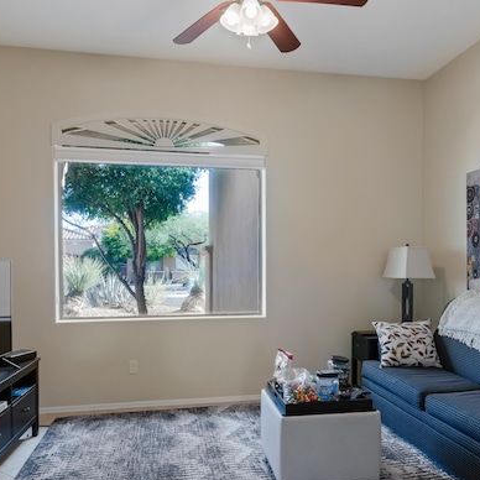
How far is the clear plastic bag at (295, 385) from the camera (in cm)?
246.1
